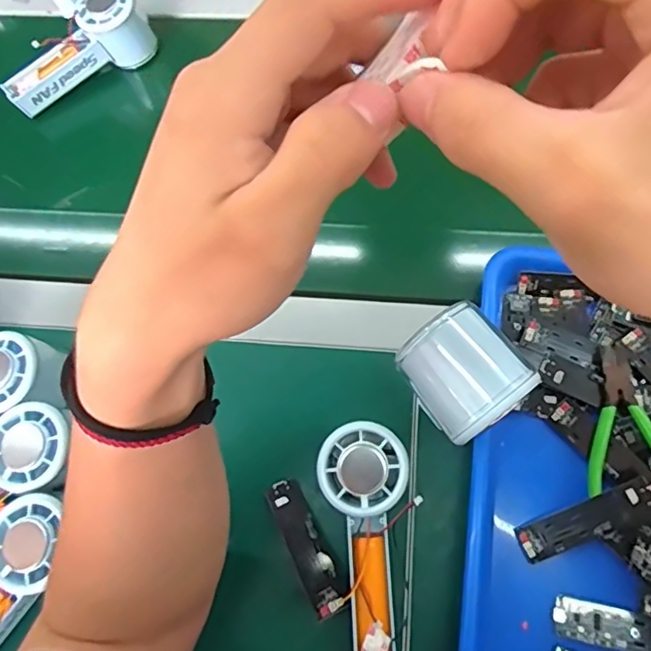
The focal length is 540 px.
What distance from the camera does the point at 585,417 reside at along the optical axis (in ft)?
1.267

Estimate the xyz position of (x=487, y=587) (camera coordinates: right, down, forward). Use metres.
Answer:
(0.108, 0.173, 0.365)

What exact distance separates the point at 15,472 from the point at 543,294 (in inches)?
15.58

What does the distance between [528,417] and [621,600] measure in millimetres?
126

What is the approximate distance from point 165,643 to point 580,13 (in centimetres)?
35.0

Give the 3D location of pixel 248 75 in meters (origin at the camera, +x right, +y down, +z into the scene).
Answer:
(-0.020, -0.067, 0.142)

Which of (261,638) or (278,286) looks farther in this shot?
(261,638)

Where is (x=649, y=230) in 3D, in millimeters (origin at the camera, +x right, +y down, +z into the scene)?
(73, -21, 117)

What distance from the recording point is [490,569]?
368mm

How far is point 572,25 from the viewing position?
0.487ft

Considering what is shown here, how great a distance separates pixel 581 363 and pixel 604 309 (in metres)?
0.050

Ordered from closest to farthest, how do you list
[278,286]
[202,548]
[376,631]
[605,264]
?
[605,264]
[278,286]
[202,548]
[376,631]

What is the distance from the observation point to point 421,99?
0.478ft

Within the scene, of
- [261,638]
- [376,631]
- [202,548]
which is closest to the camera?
[202,548]

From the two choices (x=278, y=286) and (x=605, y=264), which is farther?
(x=278, y=286)

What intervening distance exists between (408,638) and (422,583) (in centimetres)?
3.4

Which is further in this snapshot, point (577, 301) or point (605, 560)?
point (577, 301)

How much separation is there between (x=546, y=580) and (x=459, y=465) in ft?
0.295

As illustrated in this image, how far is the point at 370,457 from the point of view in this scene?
1.144ft

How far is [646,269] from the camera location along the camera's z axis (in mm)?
123

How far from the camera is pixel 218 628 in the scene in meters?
0.385

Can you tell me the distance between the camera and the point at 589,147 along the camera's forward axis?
11.6cm

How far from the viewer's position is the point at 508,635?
0.357m
